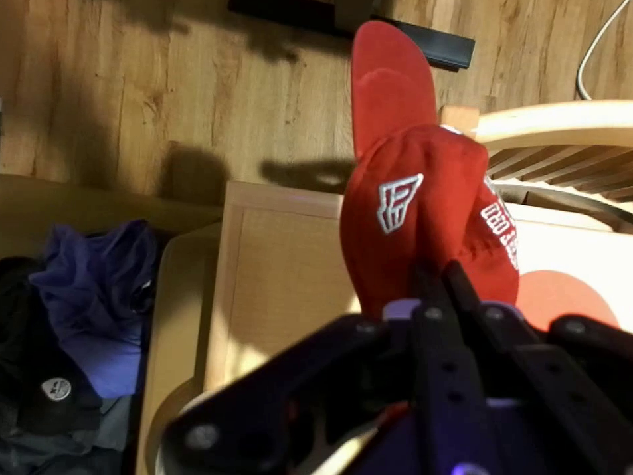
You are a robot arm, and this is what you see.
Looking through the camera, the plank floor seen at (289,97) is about 1288 millimeters away.
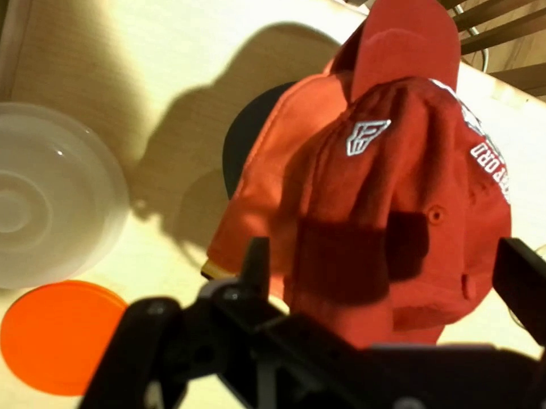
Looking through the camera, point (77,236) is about 460 millimeters away.
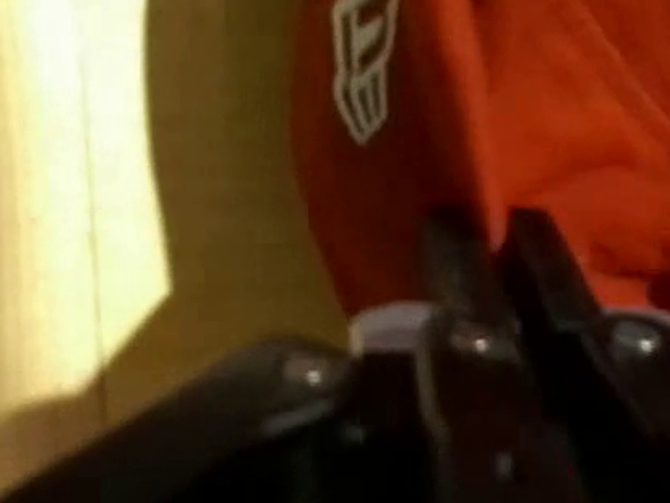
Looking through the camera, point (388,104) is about 172 millimeters away.
